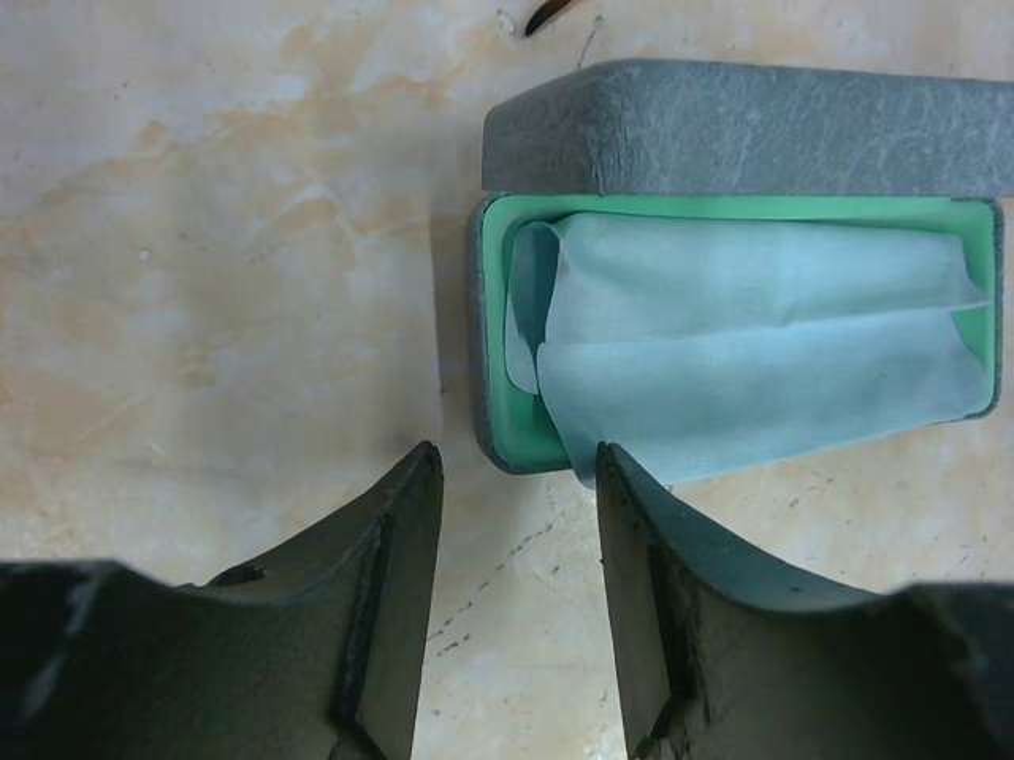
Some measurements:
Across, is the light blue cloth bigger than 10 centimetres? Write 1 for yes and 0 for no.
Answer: 0
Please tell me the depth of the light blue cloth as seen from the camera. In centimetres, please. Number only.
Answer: 16.4
